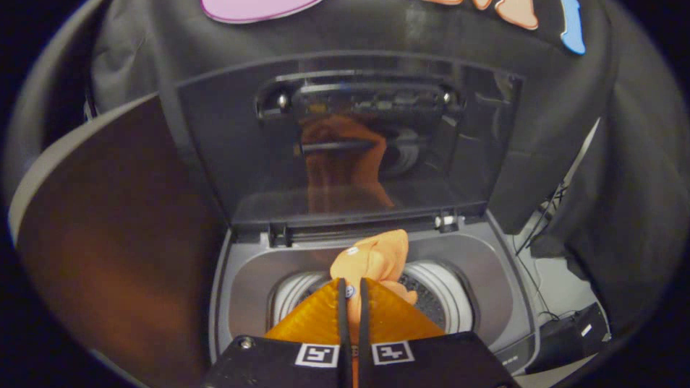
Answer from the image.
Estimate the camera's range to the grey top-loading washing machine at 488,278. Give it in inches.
Approx. 9.5 inches

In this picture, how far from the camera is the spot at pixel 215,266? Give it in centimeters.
Approx. 26.0 centimeters

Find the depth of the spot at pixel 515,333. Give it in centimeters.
Approx. 16.5 centimeters

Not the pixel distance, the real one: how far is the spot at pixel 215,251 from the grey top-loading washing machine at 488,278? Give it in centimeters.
Approx. 35.2 centimeters

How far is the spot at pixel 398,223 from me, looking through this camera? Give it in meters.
Approx. 0.295 meters

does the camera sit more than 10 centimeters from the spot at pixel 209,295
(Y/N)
Y

